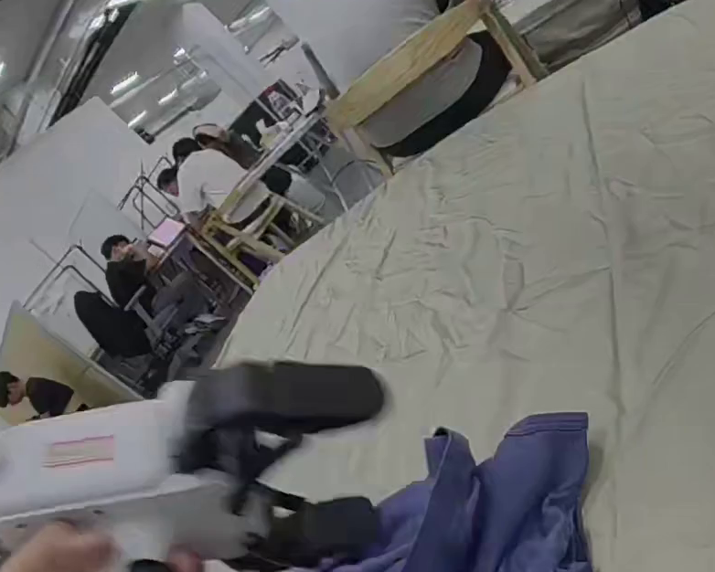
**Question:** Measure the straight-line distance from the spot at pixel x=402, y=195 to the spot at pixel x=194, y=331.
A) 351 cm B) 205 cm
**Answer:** A

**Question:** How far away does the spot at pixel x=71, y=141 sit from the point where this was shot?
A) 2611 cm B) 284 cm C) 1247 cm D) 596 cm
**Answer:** D

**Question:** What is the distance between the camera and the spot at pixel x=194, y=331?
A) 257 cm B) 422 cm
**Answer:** B

